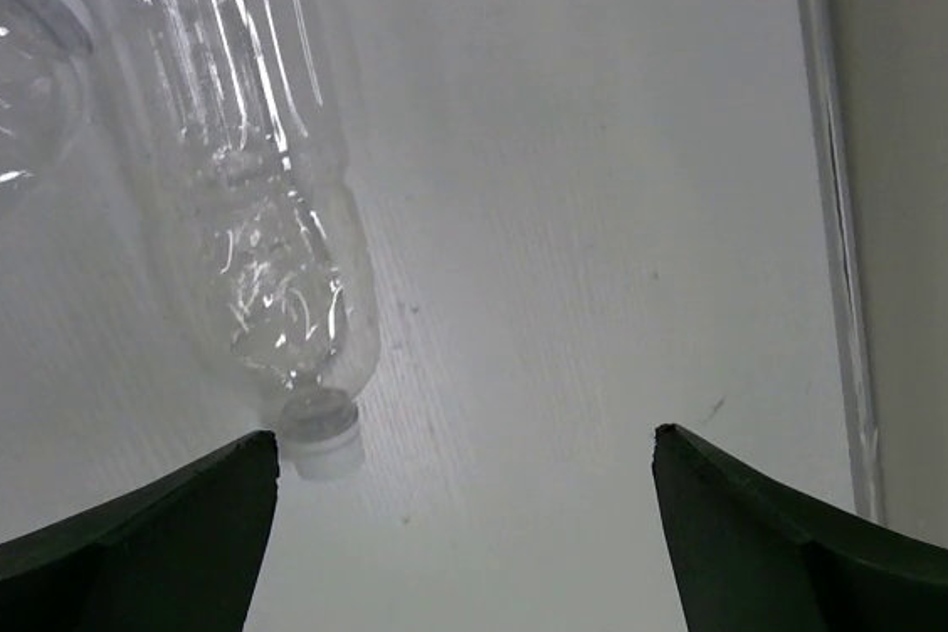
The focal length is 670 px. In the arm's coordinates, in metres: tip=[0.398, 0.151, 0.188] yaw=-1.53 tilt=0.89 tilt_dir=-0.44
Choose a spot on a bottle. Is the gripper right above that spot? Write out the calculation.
Bottle: pixel (214, 98)
Where the gripper would land: (298, 372)
Gap right in the picture ≈ -0.029 m
Gap up in the picture ≈ 0.110 m
Picture right, in the arm's axes = (cos(yaw), sin(yaw)) = (cos(-1.53), sin(-1.53)) = (0.041, -0.999)
Picture up, in the arm's axes = (-sin(yaw), cos(yaw)) = (0.999, 0.041)
Move = gap right × picture right + gap up × picture up = -0.029 × (0.041, -0.999) + 0.110 × (0.999, 0.041) = (0.109, 0.033) m
Goal = tip + move = (0.398, 0.151) + (0.109, 0.033) = (0.507, 0.184) m
Length of the move = √(0.109² + 0.033²) = 0.114 m
Lined up (within 0.02 m)? 0.114 ≥ 0.02, so no
